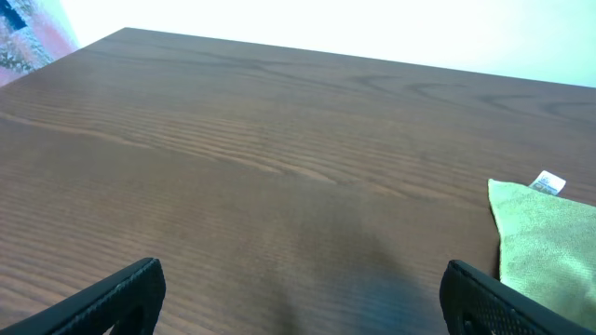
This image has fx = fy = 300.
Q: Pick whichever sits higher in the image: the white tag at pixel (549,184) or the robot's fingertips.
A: the white tag at pixel (549,184)
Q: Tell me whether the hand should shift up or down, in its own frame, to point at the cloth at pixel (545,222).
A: down
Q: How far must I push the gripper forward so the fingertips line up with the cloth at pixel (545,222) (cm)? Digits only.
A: 15.1
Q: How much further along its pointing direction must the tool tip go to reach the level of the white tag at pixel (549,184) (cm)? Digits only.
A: 21.2
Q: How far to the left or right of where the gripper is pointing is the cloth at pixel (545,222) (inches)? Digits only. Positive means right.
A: 8.7
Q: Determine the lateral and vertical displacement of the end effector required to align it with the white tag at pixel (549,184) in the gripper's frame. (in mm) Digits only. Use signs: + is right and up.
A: (270, -86)
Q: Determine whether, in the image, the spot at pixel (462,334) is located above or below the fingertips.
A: below
